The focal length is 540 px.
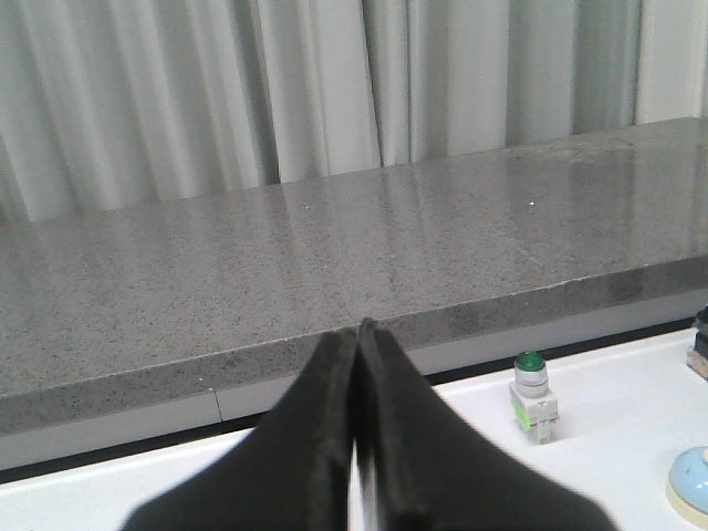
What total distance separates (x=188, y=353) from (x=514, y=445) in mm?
319

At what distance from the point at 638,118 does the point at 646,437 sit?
937 millimetres

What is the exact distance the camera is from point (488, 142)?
1196mm

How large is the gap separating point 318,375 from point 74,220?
1091 mm

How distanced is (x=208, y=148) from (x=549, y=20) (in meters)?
0.76

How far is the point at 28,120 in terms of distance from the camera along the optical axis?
3.351 ft

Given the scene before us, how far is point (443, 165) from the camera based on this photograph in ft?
3.59

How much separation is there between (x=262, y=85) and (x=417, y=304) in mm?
672

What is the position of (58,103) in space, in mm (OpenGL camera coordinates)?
(-556, 258, -1025)

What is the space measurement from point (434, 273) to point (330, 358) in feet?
1.75

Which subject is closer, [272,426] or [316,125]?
[272,426]

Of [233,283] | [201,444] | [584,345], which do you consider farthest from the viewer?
[233,283]

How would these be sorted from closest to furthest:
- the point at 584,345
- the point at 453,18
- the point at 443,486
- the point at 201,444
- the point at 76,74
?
the point at 443,486 → the point at 201,444 → the point at 584,345 → the point at 76,74 → the point at 453,18

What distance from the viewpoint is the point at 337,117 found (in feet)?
3.58

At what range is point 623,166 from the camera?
916 mm

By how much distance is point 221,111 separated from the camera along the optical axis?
3.516 ft

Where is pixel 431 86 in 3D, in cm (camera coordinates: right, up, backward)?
(15.9, 31.8, -112.3)

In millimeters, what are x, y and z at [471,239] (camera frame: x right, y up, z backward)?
(154, 2, -713)

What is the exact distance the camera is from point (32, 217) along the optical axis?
41.97 inches

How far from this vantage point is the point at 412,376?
0.316ft

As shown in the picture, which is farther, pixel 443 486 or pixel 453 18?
pixel 453 18

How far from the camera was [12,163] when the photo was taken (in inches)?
40.31

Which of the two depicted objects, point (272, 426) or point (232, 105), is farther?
point (232, 105)
